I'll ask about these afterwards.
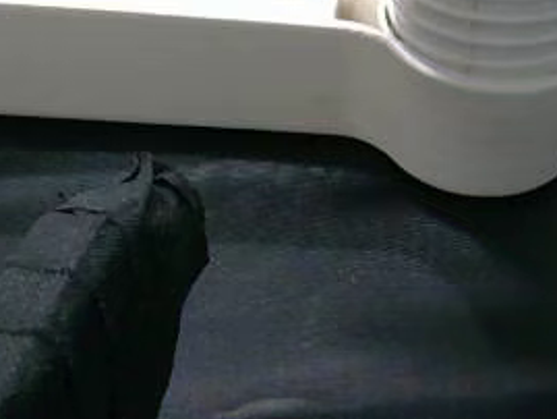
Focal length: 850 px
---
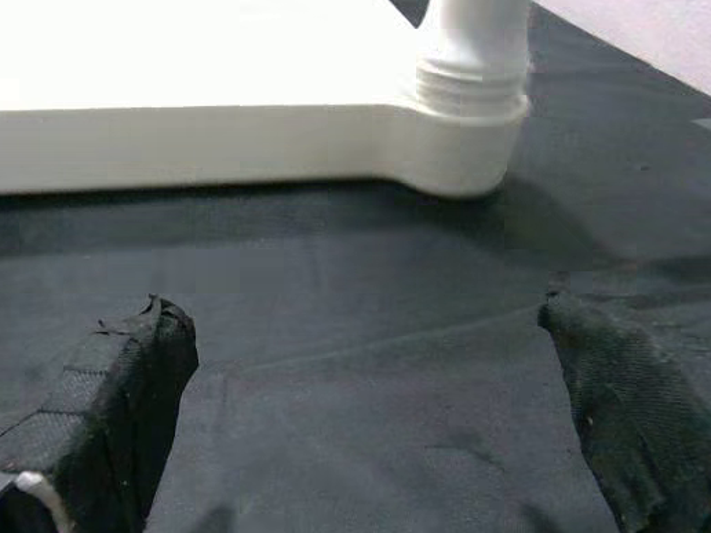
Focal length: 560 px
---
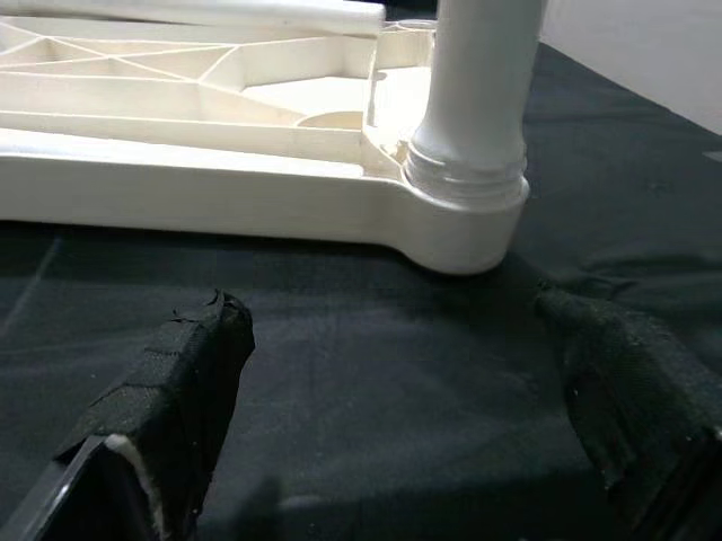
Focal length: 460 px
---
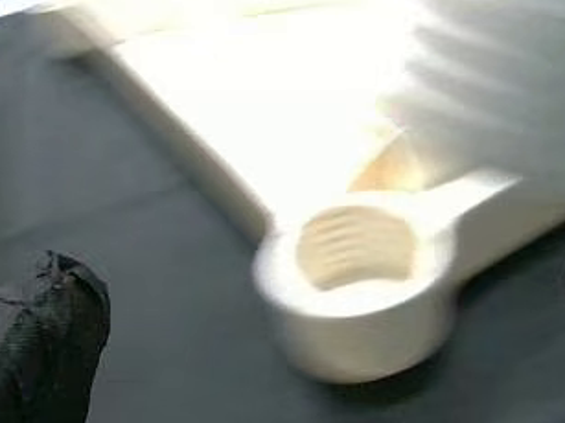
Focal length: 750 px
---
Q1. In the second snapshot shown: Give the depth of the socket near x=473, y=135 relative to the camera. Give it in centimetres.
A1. 25.8 centimeters

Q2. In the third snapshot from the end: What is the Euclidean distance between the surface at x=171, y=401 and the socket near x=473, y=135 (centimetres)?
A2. 20.6 centimeters

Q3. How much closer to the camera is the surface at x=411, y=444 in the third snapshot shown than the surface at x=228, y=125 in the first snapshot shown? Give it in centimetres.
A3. 7.1 centimeters

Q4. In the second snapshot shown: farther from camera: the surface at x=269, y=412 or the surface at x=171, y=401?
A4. The surface at x=269, y=412

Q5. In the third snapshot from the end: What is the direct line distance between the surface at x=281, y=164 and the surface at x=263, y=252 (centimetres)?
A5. 5.9 centimeters

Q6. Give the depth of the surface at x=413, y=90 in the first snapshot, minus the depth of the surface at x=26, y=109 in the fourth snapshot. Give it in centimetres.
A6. -27.1 centimeters

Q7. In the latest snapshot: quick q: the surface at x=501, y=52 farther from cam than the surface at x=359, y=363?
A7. Nope

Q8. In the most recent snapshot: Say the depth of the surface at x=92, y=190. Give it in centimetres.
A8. 37.8 centimeters

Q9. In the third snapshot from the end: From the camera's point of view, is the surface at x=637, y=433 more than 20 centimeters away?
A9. Nope

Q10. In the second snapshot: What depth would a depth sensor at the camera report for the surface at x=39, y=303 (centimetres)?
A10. 19.2 centimeters

